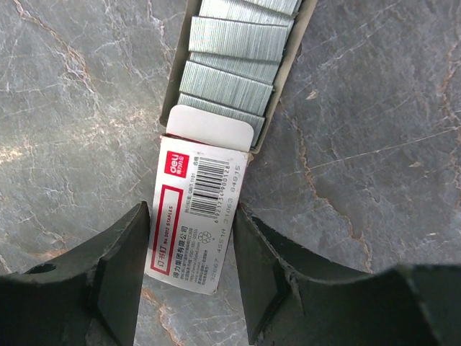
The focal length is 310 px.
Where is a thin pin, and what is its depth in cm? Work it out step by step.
Position in the image: (219, 86)
Edge pixels: (182, 76), (267, 101)
Size in pixels = sqrt((267 - 182)^2 + (101 - 76)^2) = 89 px
Actual size ≈ 3.4 cm
Depth = focal length * actual size / size in pixels = 310 * 3.4 / 89 = 11.8 cm
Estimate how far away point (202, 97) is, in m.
0.123
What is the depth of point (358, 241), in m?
0.157
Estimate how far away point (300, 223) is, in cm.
15.7
